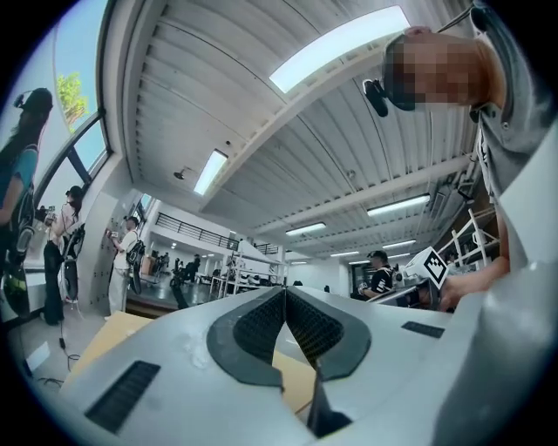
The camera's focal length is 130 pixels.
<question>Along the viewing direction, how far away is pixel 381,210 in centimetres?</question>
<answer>From the lens, pixel 381,210 is about 217cm away.</answer>
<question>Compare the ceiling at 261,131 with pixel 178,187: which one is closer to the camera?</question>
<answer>Looking at the ceiling at 261,131 and pixel 178,187, the camera sits closer to the ceiling at 261,131.</answer>
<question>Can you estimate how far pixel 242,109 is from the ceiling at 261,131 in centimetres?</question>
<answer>The actual distance between the ceiling at 261,131 and pixel 242,109 is close to 34cm.</answer>
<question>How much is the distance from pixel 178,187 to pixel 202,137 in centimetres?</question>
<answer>The straight-line distance between pixel 178,187 and pixel 202,137 is 180cm.</answer>
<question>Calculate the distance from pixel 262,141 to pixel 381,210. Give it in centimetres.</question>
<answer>Going straight from pixel 262,141 to pixel 381,210 covers 238cm.</answer>
